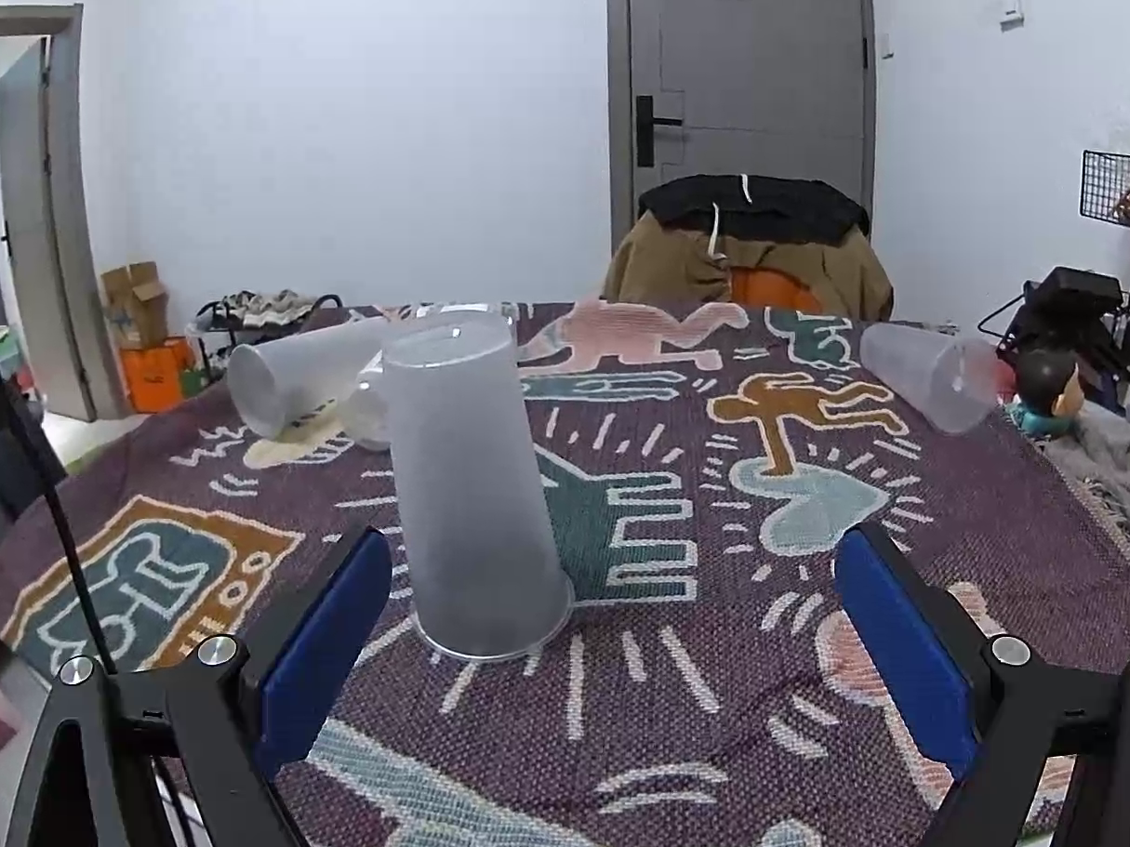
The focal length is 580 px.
Question: Which one's nearer, the cloth seen at <657, 265> or the frosted plastic cup seen at <491, 588>? Answer in a sentence.
Answer: The frosted plastic cup is in front.

Question: How broad is the frosted plastic cup seen at <491, 588>? Tell me briefly.
Answer: 65 mm, roughly.

Question: Straight-line distance, the frosted plastic cup seen at <491, 588> to the cloth seen at <657, 265>? Tell me briefly.
Answer: Estimated: 1017 mm.

